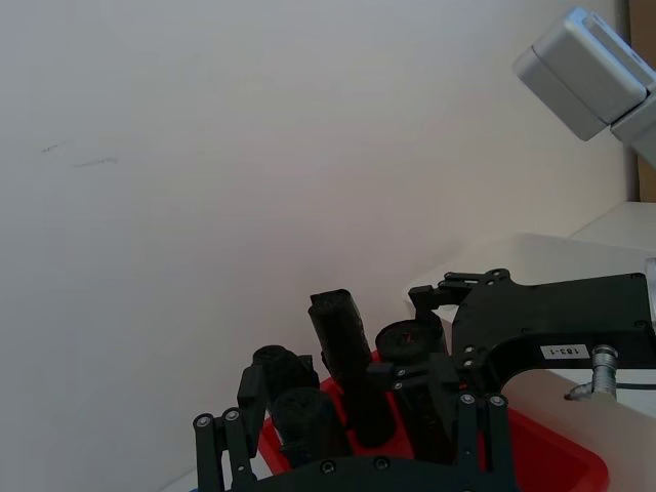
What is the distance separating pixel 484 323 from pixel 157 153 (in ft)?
1.120

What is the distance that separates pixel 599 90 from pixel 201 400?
0.457 meters

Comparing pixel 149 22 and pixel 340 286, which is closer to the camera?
pixel 149 22

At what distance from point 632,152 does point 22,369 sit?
3.295 ft

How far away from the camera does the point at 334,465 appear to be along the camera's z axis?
0.129 meters

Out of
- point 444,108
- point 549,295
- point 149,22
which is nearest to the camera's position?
point 549,295

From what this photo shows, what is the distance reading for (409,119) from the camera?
0.531 m

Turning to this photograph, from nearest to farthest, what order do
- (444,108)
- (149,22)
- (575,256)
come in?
(149,22)
(575,256)
(444,108)

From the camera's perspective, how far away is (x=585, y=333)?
0.188 m

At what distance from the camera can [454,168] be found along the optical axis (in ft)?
1.891

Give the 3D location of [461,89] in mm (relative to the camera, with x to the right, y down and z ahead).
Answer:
(185, -211, 563)

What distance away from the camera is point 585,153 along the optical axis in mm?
709

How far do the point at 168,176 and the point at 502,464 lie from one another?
0.381 m

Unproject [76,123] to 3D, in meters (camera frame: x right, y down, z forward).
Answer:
(-0.234, -0.108, 0.369)

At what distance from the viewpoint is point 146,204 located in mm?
404

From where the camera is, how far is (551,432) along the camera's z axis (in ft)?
0.964

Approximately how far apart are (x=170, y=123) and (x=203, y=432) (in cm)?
33.8

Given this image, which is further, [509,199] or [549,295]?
[509,199]

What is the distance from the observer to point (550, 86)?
15.0cm

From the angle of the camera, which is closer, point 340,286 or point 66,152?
point 66,152

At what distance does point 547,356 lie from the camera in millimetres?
204

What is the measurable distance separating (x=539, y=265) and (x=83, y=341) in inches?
20.43

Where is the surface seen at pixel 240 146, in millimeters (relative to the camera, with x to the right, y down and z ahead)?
(-97, -102, 439)
